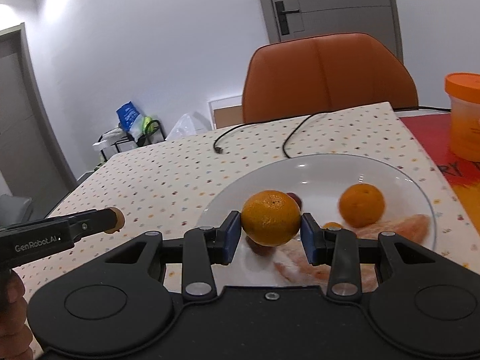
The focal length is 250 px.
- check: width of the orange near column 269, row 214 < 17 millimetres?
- Nope
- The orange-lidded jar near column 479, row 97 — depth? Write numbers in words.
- Two hundred nineteen millimetres
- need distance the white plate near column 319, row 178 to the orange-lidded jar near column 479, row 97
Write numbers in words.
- Two hundred twenty-six millimetres
